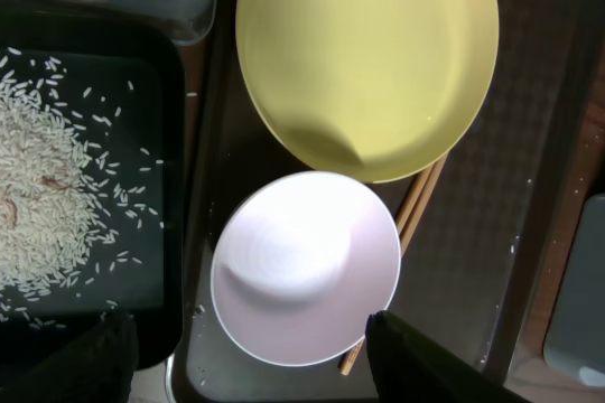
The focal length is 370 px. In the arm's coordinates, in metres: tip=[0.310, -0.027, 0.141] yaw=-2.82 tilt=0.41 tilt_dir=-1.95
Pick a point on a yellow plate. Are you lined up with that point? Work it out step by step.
Yellow plate: pixel (368, 71)
Spot straight below the gripper: (187, 221)
Offset right in the picture ≈ 0.123 m
Offset up in the picture ≈ 0.101 m
Picture right, in the arm's axes = (cos(yaw), sin(yaw)) = (cos(-2.82), sin(-2.82)) = (-0.949, -0.316)
Picture up, in the arm's axes = (-sin(yaw), cos(yaw)) = (0.316, -0.949)
Move = offset right × picture right + offset up × picture up = 0.123 × (-0.949, -0.316) + 0.101 × (0.316, -0.949) = (-0.085, -0.135) m
Target = tip + move = (0.310, -0.027) + (-0.085, -0.135) = (0.225, -0.162) m
Distance to move = √((-0.085)² + (-0.135)²) = 0.160 m
Lined up (within 0.02 m)? 0.160 ≥ 0.02, so no
